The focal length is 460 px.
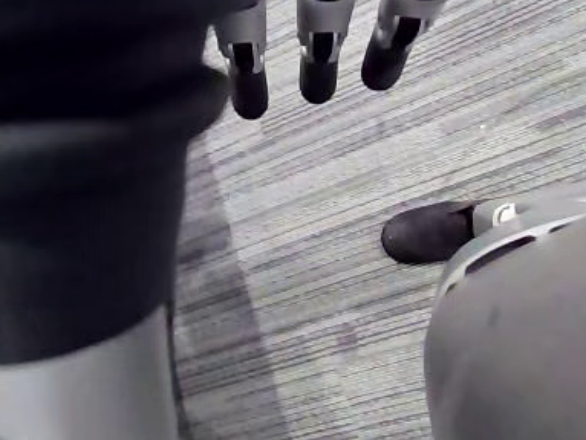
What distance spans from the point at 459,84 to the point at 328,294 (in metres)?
0.33

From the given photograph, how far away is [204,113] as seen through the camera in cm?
6.2

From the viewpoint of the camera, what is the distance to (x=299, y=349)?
0.67 metres

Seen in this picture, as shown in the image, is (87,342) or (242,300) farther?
(242,300)

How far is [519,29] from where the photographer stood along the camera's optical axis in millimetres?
599

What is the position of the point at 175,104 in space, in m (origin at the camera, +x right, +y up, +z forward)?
(-0.015, 0.014, 0.056)

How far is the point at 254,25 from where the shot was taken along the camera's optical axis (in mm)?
136

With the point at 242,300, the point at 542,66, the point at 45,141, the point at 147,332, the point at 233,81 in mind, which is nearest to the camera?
the point at 45,141

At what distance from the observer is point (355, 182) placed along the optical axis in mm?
658

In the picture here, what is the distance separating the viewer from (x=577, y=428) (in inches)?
4.31

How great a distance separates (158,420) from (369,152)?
0.61 metres

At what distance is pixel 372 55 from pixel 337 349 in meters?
0.53

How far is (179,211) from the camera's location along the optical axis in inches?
2.69

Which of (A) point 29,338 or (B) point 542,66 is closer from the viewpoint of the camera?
(A) point 29,338

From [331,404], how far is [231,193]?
334 millimetres

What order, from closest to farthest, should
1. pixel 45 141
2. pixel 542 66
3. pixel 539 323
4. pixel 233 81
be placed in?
pixel 45 141, pixel 539 323, pixel 233 81, pixel 542 66

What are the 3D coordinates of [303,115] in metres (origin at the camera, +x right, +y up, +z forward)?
(0.016, 0.158, 0.691)

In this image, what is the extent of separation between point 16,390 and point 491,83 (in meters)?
0.65

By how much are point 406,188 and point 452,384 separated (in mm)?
499

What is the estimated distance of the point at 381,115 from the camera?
2.130 ft

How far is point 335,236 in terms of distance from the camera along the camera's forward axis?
662mm

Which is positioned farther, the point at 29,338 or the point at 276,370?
the point at 276,370

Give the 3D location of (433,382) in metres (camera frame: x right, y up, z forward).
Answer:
(0.049, -0.057, 0.172)
